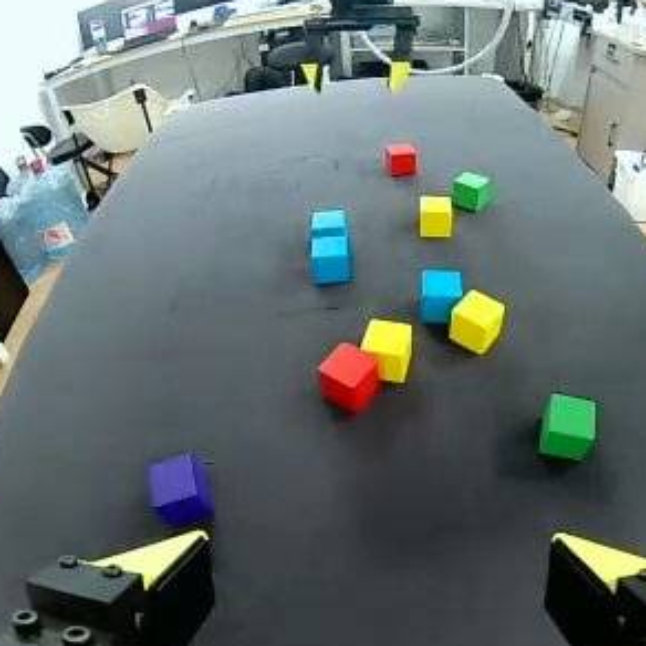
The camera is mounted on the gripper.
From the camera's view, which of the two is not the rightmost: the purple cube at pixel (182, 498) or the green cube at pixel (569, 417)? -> the purple cube
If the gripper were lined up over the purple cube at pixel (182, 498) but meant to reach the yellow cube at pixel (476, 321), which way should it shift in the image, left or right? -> right
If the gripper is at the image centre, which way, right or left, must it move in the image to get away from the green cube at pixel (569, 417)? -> left
